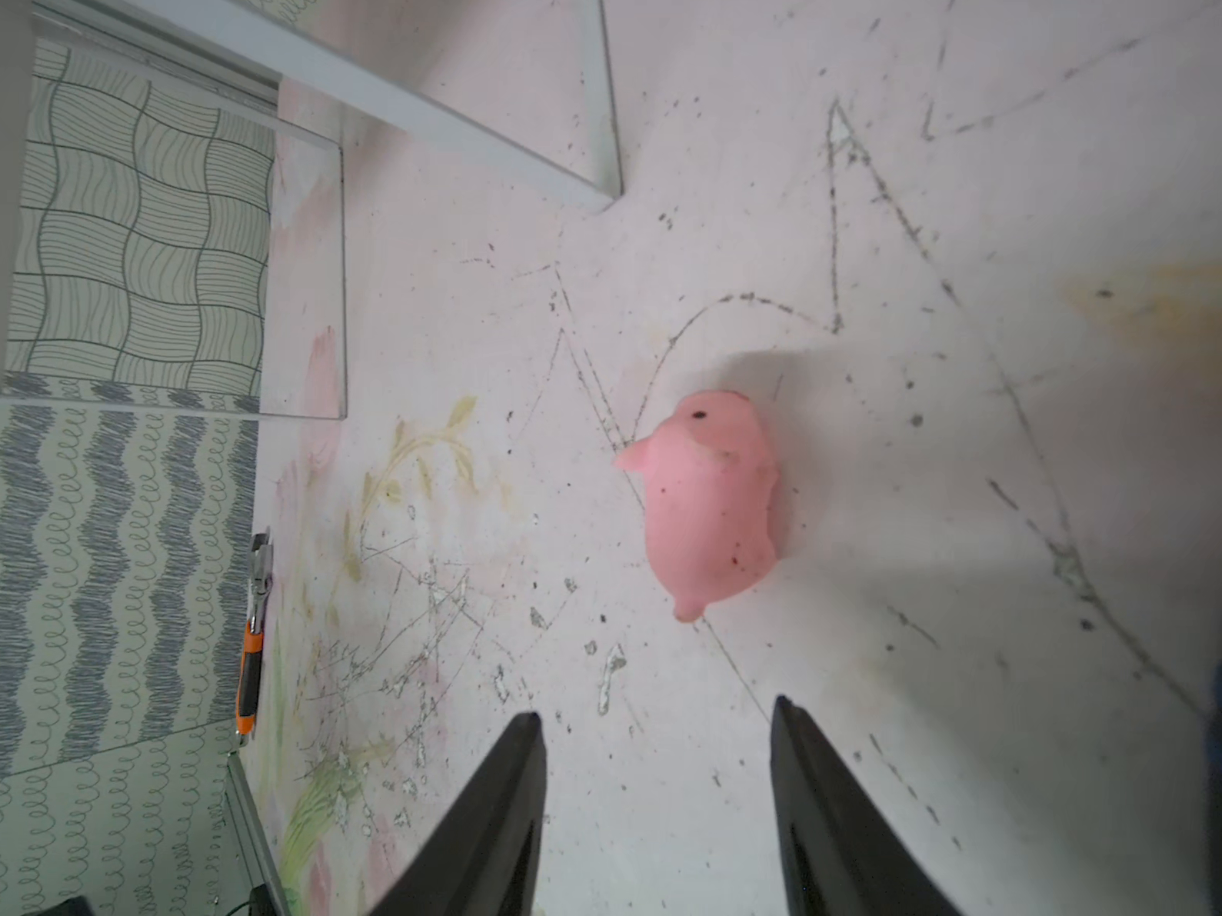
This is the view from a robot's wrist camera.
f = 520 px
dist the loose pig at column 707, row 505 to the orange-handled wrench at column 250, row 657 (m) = 0.594
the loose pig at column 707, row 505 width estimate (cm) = 3.4
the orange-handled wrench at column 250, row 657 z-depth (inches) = 19.9
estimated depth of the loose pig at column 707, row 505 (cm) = 11.0
